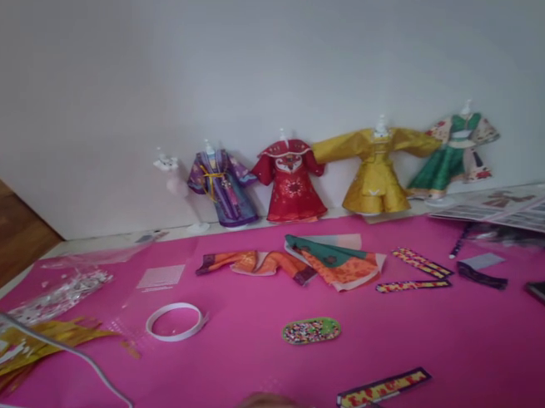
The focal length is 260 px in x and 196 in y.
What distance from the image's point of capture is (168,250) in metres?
0.59

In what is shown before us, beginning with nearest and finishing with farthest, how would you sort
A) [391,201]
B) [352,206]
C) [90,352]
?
[90,352], [391,201], [352,206]

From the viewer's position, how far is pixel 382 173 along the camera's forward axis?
1.785ft

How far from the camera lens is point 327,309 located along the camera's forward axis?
1.141ft

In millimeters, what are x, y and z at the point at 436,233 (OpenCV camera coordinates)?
(320, 77, 504)

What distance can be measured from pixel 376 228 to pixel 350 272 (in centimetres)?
17.7

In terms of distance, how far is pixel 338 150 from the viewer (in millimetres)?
571

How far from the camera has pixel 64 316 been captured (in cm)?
40.3

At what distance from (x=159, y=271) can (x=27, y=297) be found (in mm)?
269

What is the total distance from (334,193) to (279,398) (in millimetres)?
561

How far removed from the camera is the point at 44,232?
67.8 cm

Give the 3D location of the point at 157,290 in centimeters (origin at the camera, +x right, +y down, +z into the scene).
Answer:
(-21.3, 21.1, 44.6)

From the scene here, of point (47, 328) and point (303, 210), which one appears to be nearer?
point (47, 328)

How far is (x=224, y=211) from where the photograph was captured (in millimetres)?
629

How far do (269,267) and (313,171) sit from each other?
1.006ft

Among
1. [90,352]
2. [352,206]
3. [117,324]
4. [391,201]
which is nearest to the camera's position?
[90,352]

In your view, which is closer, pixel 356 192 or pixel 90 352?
pixel 90 352

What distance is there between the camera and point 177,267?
0.51m

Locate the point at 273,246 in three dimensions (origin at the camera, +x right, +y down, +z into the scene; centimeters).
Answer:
(0.2, 11.7, 52.3)

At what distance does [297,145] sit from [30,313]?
2.140ft

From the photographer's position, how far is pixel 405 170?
63.5cm

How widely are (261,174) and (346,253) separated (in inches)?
11.28
